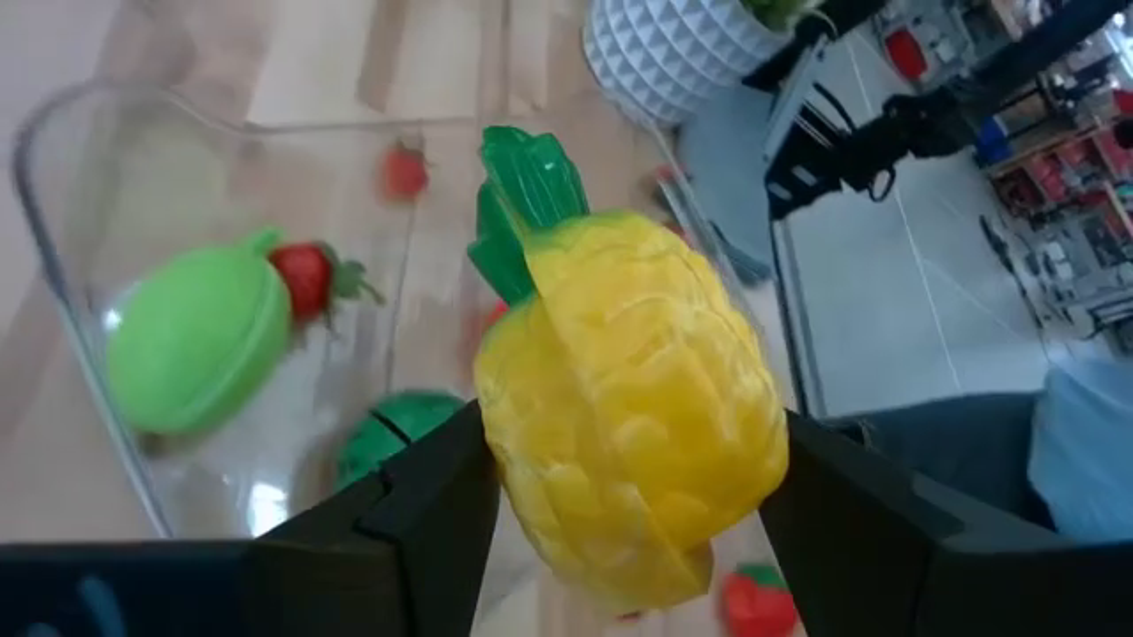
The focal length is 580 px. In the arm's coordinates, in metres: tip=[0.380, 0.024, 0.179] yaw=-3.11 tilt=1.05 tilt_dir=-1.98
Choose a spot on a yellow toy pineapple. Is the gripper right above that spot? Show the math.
Yellow toy pineapple: pixel (631, 411)
Where the gripper would land: (337, 555)
Error right in the picture ≈ -0.022 m (measured in the arm's xy plane; from this camera angle, the point appears right of the landing spot)
Error up in the picture ≈ -0.012 m (measured in the arm's xy plane; from this camera angle, the point appears above the landing spot)
Picture right, in the arm's axes = (cos(yaw), sin(yaw)) = (cos(-3.11), sin(-3.11)) = (-1.000, -0.032)
Picture up, in the arm's axes = (-sin(yaw), cos(yaw)) = (0.032, -1.000)
Move = error right * picture right + error up * picture up = -0.022 * (-1.000, -0.032) + (-0.012) * (0.032, -1.000) = (0.022, 0.013) m
Goal = tip + move = (0.380, 0.024) + (0.022, 0.013) = (0.402, 0.037) m
Length of the move = sqrt(0.022^2 + 0.013^2) = 0.026 m
Lined up (within 0.02 m)? 0.026 >= 0.02, so no
